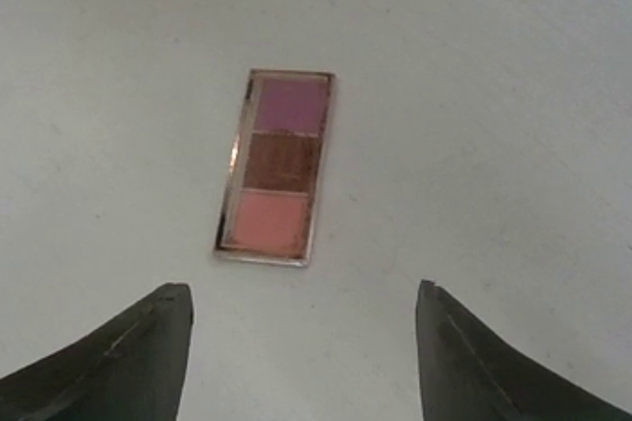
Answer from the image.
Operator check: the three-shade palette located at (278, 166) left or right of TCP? left
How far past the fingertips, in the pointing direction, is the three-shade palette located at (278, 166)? 6.5 inches ahead.
